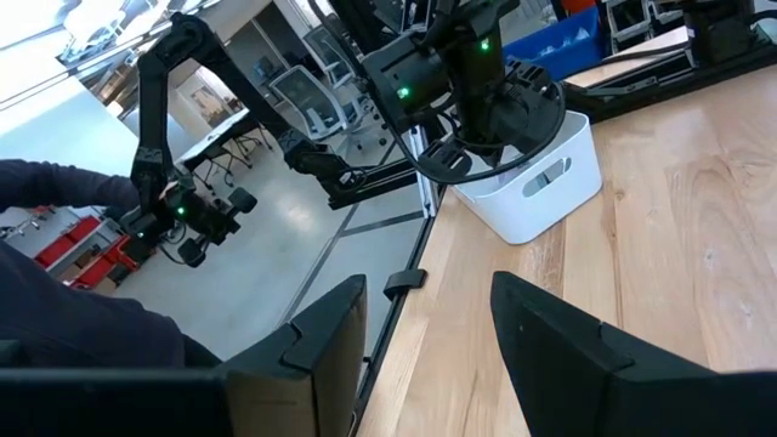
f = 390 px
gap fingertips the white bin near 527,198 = 0.316m
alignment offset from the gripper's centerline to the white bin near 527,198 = right by 0.127m, then down by 0.062m
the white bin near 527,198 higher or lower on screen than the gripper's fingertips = higher
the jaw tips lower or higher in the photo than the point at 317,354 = higher
